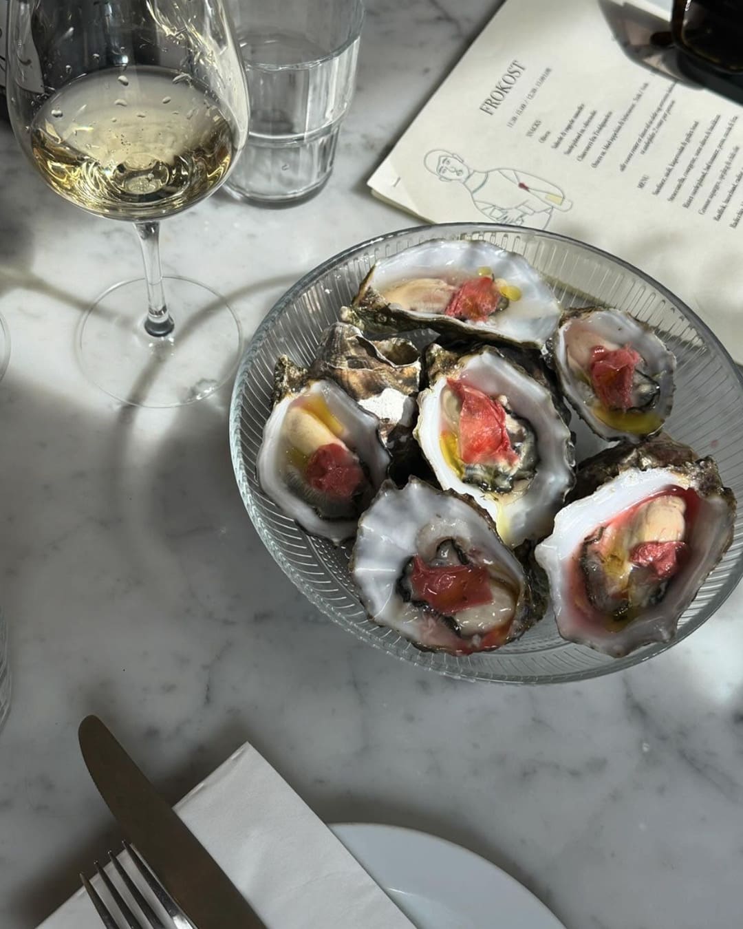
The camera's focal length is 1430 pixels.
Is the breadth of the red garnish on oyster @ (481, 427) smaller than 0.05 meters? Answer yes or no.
Yes.
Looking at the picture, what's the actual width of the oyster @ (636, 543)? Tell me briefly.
A grasp on the oyster @ (636, 543) requires a jaw opening of about 0.06 meters.
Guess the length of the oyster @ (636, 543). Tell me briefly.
Physically, the oyster @ (636, 543) is about 0.09 meters in length.
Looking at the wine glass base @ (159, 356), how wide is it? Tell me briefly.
The breadth of the wine glass base @ (159, 356) is about 0.07 meters.
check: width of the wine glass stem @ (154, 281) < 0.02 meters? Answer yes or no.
Yes.
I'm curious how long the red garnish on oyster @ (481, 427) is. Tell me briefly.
A ruler laid along the red garnish on oyster @ (481, 427) would read about 0.04 meters.
